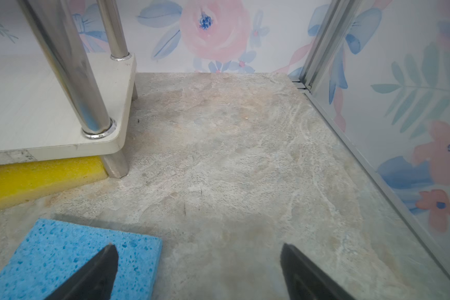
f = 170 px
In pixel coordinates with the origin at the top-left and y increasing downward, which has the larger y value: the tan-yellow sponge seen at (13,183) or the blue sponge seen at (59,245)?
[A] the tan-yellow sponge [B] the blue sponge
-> B
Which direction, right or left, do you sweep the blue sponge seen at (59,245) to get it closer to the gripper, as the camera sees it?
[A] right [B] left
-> A
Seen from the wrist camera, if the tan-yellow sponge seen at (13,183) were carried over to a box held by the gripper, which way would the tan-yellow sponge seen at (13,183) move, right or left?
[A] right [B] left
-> A
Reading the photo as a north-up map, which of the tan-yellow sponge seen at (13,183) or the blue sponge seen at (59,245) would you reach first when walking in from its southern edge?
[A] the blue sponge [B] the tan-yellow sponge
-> A
